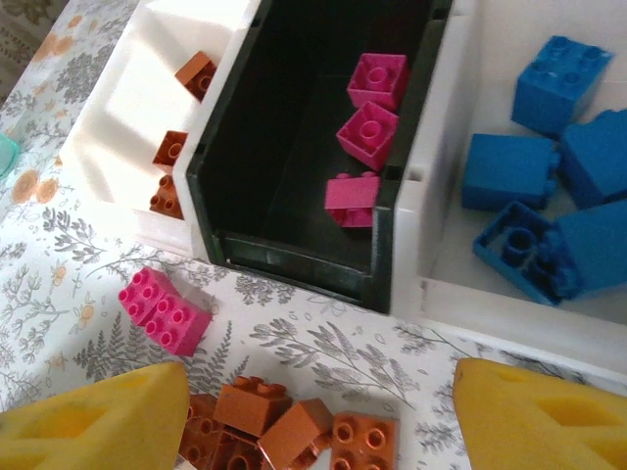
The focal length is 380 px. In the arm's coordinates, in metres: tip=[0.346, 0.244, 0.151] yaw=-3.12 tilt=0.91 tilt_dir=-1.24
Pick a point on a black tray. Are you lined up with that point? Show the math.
Black tray: pixel (268, 152)
Going straight down, the gripper lands at: (408, 390)
Offset right in the picture ≈ -0.072 m
Offset up in the picture ≈ 0.153 m
Picture right, in the arm's axes = (cos(yaw), sin(yaw)) = (cos(-3.12), sin(-3.12)) = (-1.000, -0.022)
Picture up, in the arm's axes = (-sin(yaw), cos(yaw)) = (0.022, -1.000)
Move = offset right × picture right + offset up × picture up = -0.072 × (-1.000, -0.022) + 0.153 × (0.022, -1.000) = (0.075, -0.151) m
Target = tip + move = (0.346, 0.244) + (0.075, -0.151) = (0.421, 0.093) m
Distance to move = √(0.075² + (-0.151)²) = 0.169 m
Lined up (within 0.02 m)? 0.169 ≥ 0.02, so no
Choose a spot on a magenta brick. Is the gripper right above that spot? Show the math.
Magenta brick: pixel (366, 136)
Going straight down, the gripper lands at: (408, 390)
Offset right in the picture ≈ -0.006 m
Offset up in the picture ≈ 0.152 m
Picture right, in the arm's axes = (cos(yaw), sin(yaw)) = (cos(-3.12), sin(-3.12)) = (-1.000, -0.022)
Picture up, in the arm's axes = (-sin(yaw), cos(yaw)) = (0.022, -1.000)
Move = offset right × picture right + offset up × picture up = -0.006 × (-1.000, -0.022) + 0.152 × (0.022, -1.000) = (0.009, -0.152) m
Target = tip + move = (0.346, 0.244) + (0.009, -0.152) = (0.355, 0.092) m
Distance to move = √(0.009² + (-0.152)²) = 0.152 m
Lined up (within 0.02 m)? 0.152 ≥ 0.02, so no
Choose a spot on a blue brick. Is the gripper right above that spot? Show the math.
Blue brick: pixel (555, 88)
Going straight down, the gripper lands at: (408, 390)
Offset right in the picture ≈ 0.098 m
Offset up in the picture ≈ 0.138 m
Picture right, in the arm's axes = (cos(yaw), sin(yaw)) = (cos(-3.12), sin(-3.12)) = (-1.000, -0.022)
Picture up, in the arm's axes = (-sin(yaw), cos(yaw)) = (0.022, -1.000)
Move = offset right × picture right + offset up × picture up = 0.098 × (-1.000, -0.022) + 0.138 × (0.022, -1.000) = (-0.095, -0.140) m
Target = tip + move = (0.346, 0.244) + (-0.095, -0.140) = (0.251, 0.104) m
Distance to move = √((-0.095)² + (-0.140)²) = 0.169 m
Lined up (within 0.02 m)? 0.169 ≥ 0.02, so no
